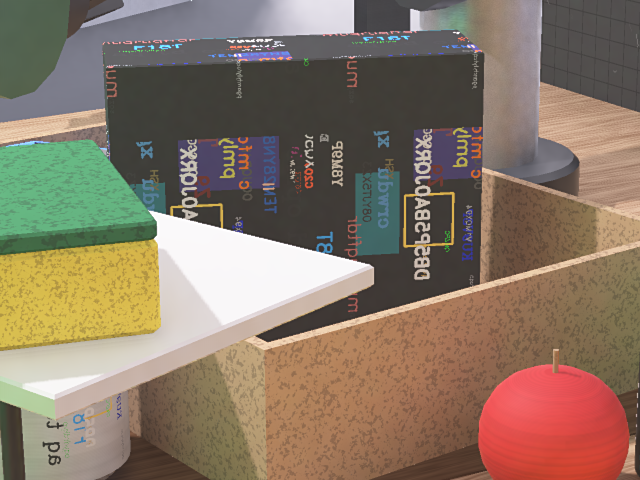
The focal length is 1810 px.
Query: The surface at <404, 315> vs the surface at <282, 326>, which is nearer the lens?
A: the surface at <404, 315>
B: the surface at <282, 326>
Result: A
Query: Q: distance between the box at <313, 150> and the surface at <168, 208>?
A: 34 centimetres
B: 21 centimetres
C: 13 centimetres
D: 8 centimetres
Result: D
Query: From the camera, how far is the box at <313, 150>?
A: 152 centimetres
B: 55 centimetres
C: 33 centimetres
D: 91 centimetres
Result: D
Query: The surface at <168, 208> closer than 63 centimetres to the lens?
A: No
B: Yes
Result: A
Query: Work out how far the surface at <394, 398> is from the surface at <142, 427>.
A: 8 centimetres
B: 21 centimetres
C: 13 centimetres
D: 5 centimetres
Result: C
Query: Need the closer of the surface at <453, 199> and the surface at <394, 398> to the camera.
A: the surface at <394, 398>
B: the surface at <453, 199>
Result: A
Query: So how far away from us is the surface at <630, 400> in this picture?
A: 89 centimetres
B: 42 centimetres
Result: A
